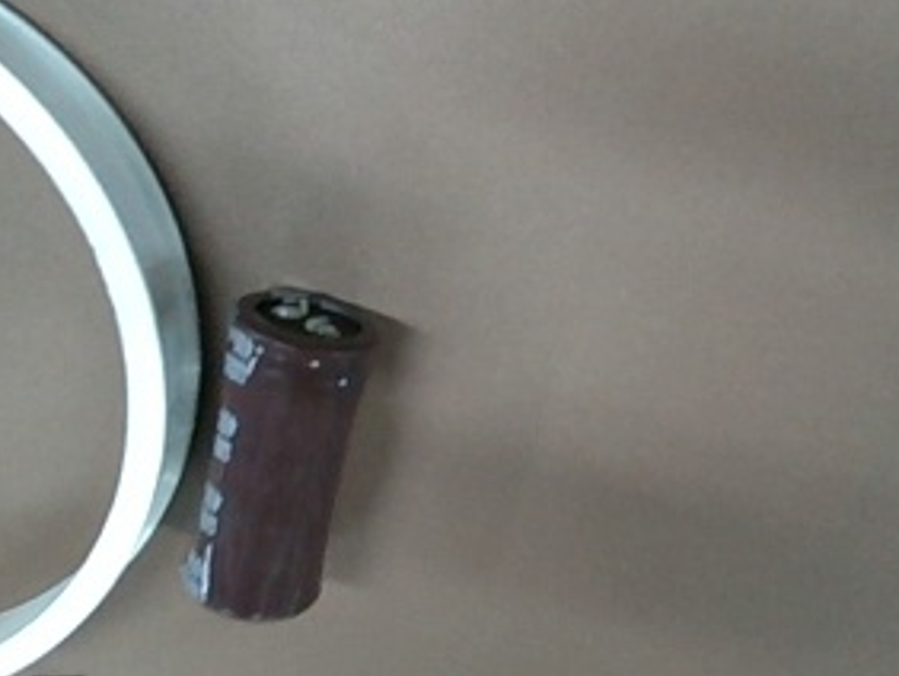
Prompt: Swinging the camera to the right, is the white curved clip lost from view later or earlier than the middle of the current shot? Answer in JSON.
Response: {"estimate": "earlier"}

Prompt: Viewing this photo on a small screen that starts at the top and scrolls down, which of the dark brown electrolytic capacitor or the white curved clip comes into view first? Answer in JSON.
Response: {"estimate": "the white curved clip"}

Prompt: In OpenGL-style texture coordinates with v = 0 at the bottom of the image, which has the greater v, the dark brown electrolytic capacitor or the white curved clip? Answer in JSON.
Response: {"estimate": "the white curved clip"}

